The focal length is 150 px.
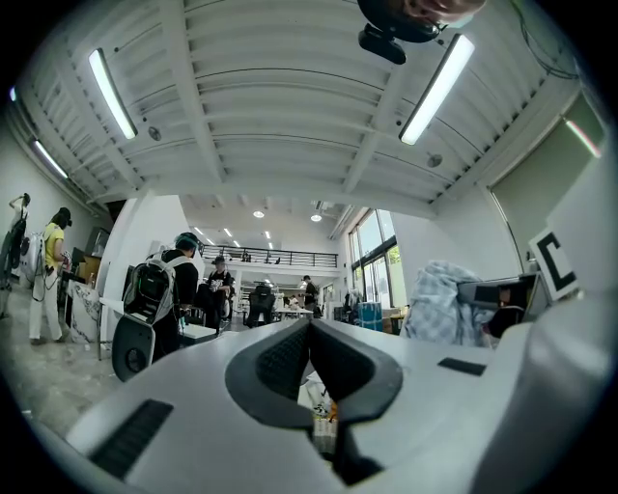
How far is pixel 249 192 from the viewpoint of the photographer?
2.091 m

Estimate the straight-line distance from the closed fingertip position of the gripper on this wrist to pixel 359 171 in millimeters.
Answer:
2132

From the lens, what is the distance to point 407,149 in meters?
1.547

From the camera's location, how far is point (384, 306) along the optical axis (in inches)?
176.58

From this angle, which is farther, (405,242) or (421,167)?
(405,242)

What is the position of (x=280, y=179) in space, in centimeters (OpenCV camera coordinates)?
(-43.5, -103.1, 210.2)

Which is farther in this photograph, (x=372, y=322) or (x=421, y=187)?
(x=372, y=322)

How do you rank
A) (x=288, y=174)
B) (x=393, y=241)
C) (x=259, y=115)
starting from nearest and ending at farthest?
(x=259, y=115) → (x=288, y=174) → (x=393, y=241)

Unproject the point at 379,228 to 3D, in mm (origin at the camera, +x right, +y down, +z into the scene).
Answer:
(2640, -705, 5156)

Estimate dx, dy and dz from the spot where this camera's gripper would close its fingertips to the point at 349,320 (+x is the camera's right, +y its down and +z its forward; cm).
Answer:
(179.9, 328.1, 591.0)

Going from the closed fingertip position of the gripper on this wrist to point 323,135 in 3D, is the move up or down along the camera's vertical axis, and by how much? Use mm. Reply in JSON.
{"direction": "up", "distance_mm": 1412}

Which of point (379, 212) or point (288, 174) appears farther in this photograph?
point (379, 212)

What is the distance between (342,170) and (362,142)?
52.6 centimetres

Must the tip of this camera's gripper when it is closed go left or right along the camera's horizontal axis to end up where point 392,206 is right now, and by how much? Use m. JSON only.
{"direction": "right", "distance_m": 1.475}

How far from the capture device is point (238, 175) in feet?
6.661

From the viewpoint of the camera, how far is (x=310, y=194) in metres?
2.155

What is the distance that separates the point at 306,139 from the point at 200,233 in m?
7.261

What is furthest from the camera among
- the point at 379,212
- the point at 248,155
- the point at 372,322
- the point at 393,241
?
the point at 379,212

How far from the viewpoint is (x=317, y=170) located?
6.677 feet

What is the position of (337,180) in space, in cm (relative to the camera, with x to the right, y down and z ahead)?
(46.2, -106.8, 221.2)

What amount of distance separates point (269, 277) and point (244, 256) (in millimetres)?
1542

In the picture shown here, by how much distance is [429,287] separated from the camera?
20.4cm

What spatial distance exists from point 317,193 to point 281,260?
16.150 ft

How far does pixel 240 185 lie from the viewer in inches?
78.73

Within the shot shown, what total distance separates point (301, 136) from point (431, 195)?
2.641 meters

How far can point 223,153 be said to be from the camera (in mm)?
1671

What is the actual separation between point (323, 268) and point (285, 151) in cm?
566.6
